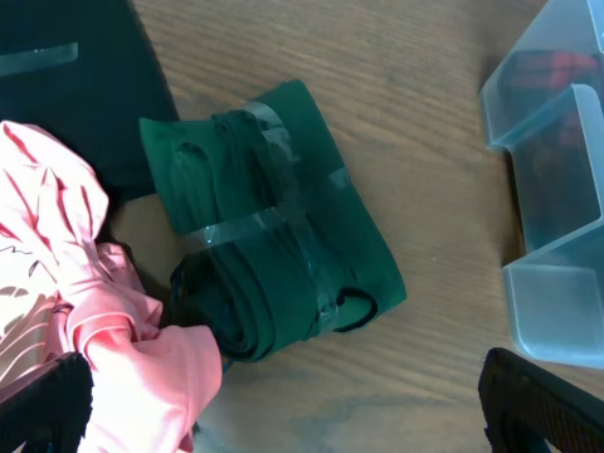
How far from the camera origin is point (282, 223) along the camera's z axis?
253 millimetres

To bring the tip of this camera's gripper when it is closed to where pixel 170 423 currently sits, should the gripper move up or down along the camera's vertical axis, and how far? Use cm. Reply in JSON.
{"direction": "down", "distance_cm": 6.4}

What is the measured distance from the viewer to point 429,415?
28.0cm

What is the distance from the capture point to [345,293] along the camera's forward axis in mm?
252

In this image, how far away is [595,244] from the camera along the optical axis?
0.774 ft

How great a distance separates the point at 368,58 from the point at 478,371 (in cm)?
26.7

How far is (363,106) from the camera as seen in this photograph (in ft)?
1.128

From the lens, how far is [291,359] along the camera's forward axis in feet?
0.891

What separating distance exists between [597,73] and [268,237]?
20.3 cm

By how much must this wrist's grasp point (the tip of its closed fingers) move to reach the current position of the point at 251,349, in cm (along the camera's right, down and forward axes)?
(-2.1, 3.4, 12.9)

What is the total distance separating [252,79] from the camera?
330 mm

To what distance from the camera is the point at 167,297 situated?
0.266 metres

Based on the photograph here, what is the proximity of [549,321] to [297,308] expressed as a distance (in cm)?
17.2

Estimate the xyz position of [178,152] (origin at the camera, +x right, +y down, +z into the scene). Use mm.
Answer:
(-74, -44, 239)

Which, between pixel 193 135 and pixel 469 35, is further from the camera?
pixel 469 35

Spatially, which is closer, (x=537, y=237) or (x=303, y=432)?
(x=303, y=432)

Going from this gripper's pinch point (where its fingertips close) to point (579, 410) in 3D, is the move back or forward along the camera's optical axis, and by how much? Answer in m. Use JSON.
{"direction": "back", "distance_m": 0.027}

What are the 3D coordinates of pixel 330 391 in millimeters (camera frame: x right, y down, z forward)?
(18, 109, 271)

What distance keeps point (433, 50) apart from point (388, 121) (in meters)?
0.093

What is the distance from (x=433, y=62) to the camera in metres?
0.374

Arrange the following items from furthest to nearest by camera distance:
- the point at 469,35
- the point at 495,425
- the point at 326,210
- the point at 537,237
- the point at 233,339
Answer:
the point at 469,35 > the point at 537,237 > the point at 326,210 > the point at 233,339 > the point at 495,425

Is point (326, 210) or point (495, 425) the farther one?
point (326, 210)

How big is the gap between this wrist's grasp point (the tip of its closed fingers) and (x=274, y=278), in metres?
0.142

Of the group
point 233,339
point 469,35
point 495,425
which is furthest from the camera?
point 469,35

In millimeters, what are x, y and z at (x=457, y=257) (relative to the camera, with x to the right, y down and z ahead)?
(118, 24, 320)

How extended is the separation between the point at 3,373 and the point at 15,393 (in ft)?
0.509

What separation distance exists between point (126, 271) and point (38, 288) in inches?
2.02
